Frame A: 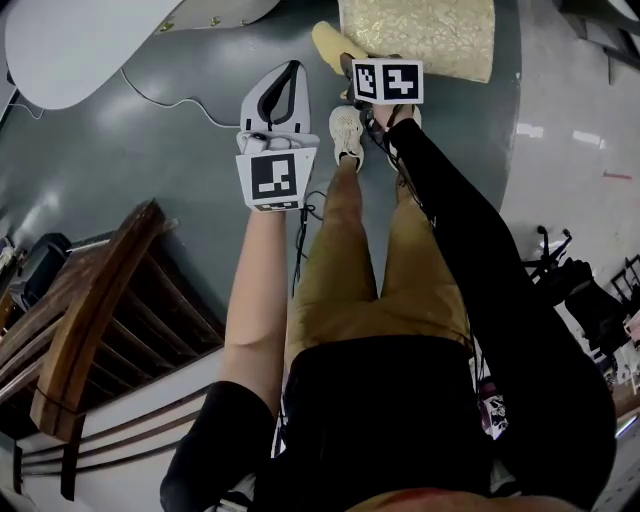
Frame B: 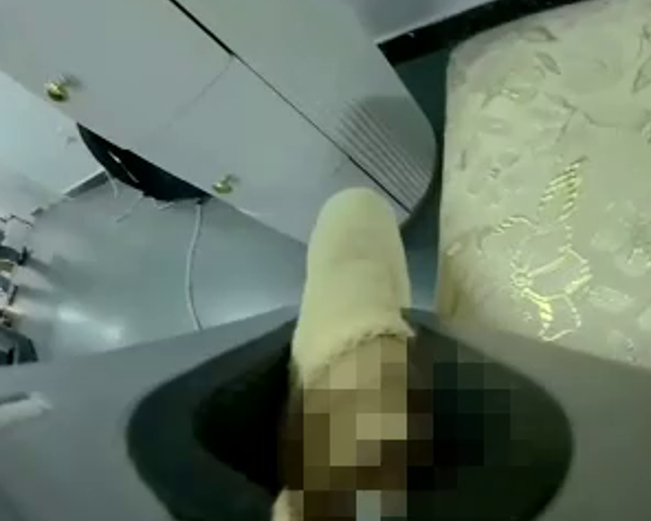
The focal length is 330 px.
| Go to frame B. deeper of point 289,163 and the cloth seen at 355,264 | point 289,163 |
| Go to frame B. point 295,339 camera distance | 102 millimeters |
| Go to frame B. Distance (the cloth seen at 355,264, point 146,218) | 1447 millimeters |
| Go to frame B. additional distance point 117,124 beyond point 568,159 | 174 millimeters |
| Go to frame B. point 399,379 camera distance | 90 millimeters |
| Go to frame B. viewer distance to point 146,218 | 1333 millimeters |
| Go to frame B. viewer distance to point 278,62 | 302 millimeters |
